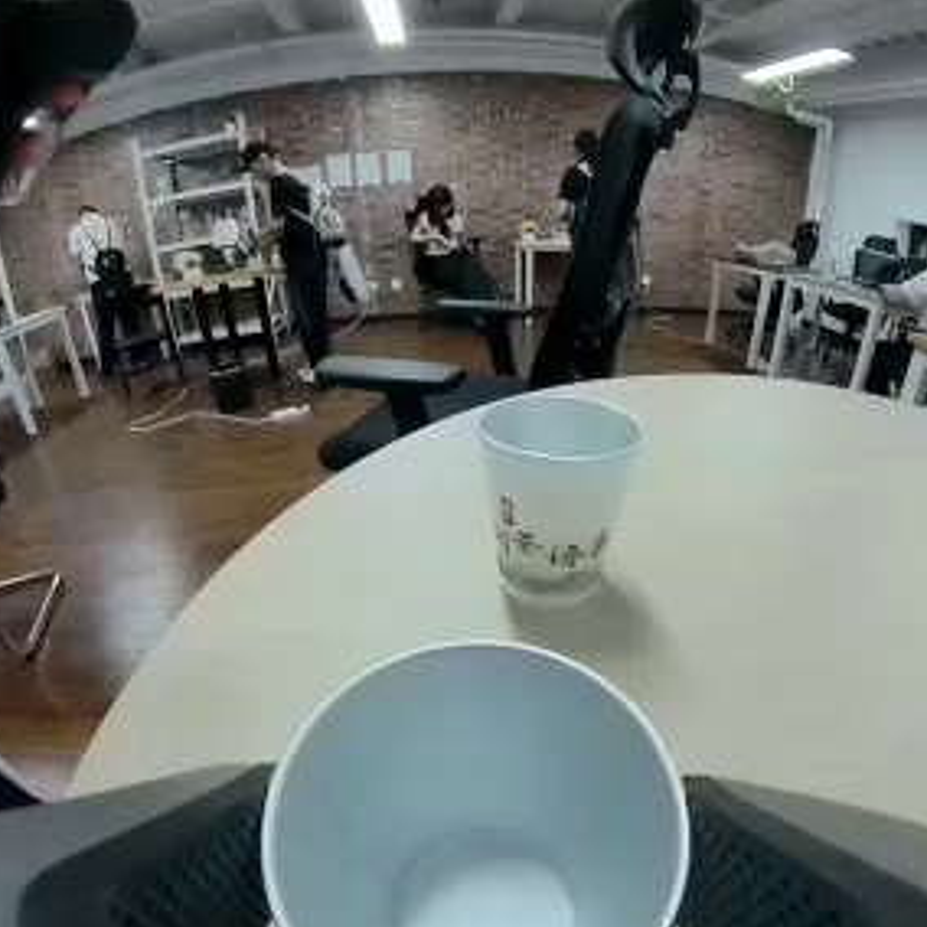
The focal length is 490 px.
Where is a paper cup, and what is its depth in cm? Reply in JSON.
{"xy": [553, 432], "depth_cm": 24.4}
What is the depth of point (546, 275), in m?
4.456
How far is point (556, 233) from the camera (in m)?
4.223
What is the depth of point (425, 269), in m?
3.927
